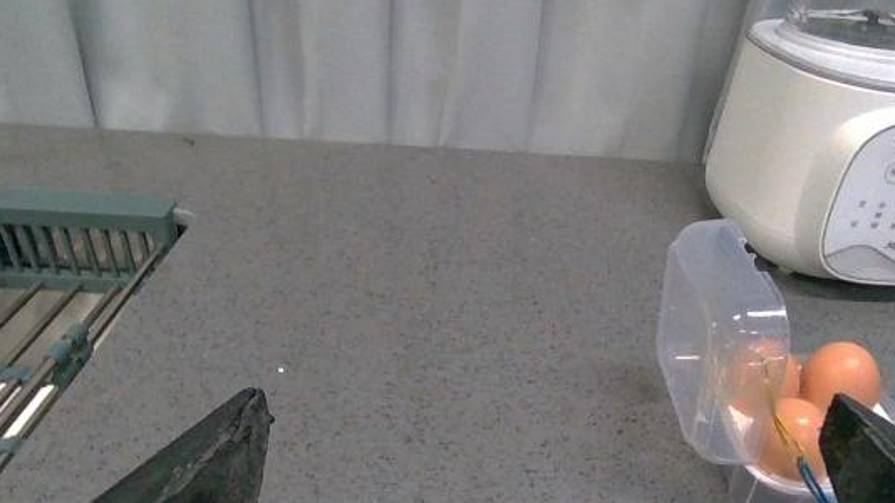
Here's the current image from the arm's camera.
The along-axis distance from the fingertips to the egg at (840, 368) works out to 219 mm.
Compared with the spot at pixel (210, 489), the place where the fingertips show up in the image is higher.
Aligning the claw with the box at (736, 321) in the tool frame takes 106 mm to the right and 94 mm down.
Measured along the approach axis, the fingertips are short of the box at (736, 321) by 172 mm.
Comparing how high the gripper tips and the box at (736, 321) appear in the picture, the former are lower.
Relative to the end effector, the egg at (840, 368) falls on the right.
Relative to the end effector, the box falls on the right.
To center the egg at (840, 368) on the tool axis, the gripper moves 192 mm to the right and 155 mm down.
